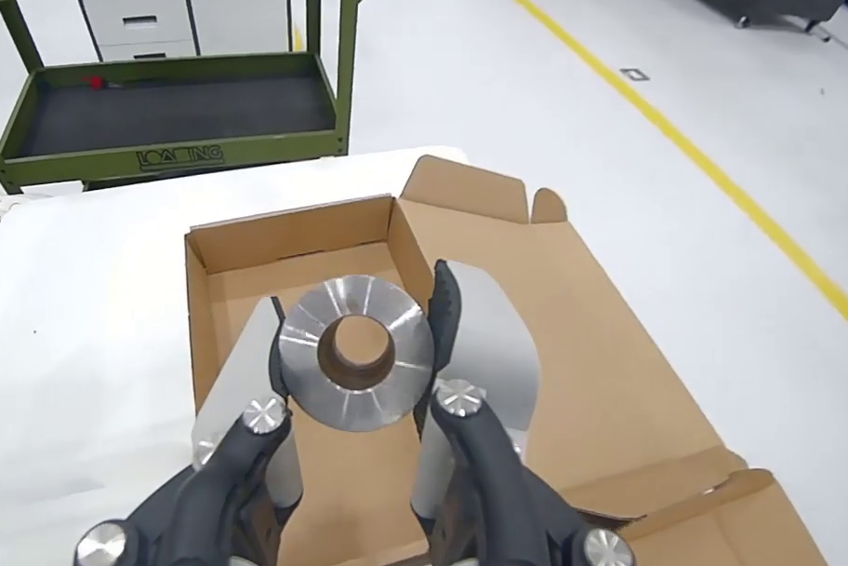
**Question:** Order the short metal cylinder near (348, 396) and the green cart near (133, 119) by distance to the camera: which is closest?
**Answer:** The short metal cylinder is in front.

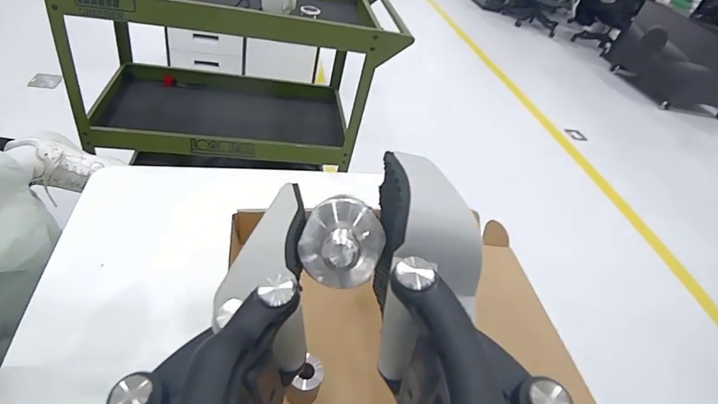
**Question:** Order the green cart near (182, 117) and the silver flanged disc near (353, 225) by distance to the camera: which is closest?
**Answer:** The silver flanged disc is in front.

